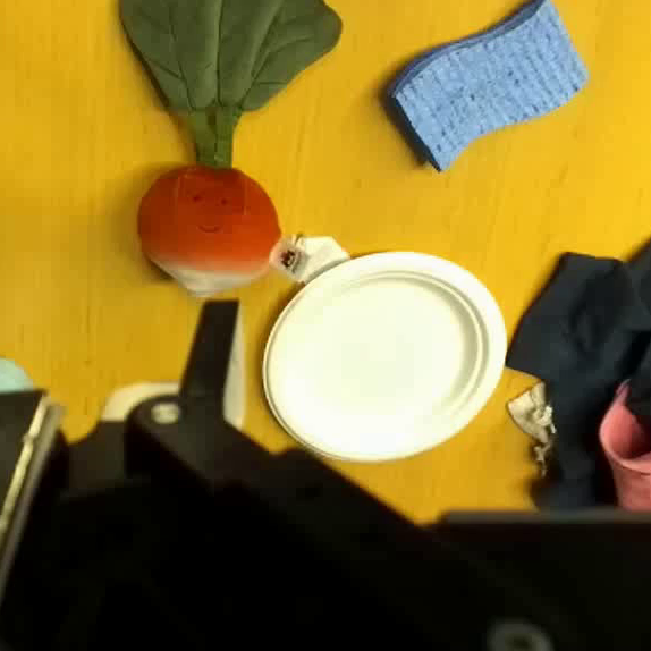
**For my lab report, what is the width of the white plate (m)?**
0.18

